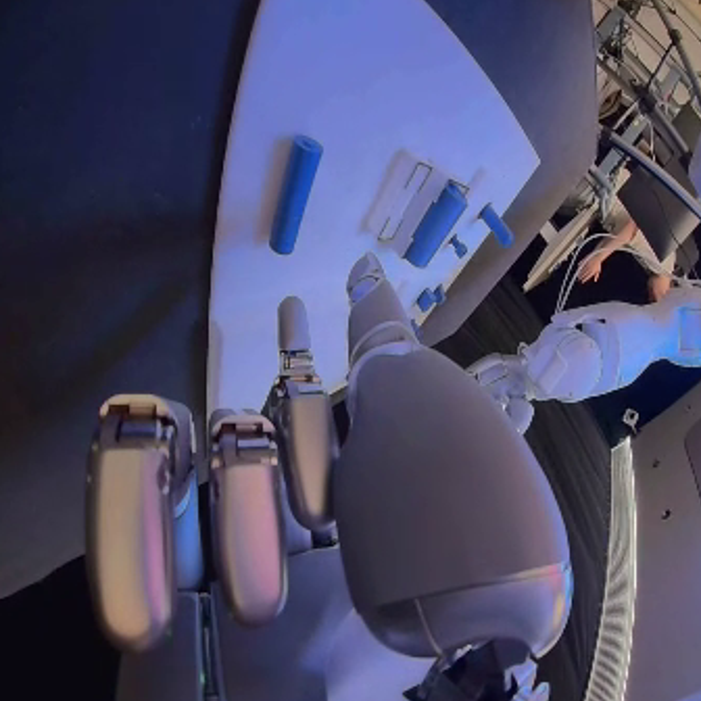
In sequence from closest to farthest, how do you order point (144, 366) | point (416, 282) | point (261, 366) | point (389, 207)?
point (144, 366), point (389, 207), point (261, 366), point (416, 282)

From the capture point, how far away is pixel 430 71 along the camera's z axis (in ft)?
0.43

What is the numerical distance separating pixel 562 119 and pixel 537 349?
0.875ft

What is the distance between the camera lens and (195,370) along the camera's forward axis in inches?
7.63

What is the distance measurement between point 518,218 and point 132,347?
1.779 feet

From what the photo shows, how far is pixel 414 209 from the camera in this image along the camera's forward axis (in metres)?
0.20

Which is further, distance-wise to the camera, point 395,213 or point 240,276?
point 395,213

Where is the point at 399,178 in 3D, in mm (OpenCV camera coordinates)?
(33, -93, 176)

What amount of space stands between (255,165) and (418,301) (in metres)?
0.29

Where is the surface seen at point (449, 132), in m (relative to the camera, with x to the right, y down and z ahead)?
(0.072, -0.130, 0.179)

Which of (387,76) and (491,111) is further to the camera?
(491,111)

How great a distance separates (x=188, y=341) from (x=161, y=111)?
121 millimetres

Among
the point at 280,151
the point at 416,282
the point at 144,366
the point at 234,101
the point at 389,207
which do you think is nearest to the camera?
the point at 234,101

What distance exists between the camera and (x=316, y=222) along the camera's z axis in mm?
168

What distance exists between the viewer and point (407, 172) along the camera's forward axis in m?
0.17

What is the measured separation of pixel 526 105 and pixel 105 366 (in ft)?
1.24

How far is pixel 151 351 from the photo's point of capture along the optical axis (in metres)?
0.15

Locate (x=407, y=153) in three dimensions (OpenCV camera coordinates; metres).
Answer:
(0.038, -0.107, 0.171)

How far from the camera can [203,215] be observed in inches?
4.79

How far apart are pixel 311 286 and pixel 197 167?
0.12m

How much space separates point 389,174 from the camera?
0.577 ft

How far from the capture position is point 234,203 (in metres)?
0.12

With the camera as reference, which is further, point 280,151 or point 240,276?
point 240,276
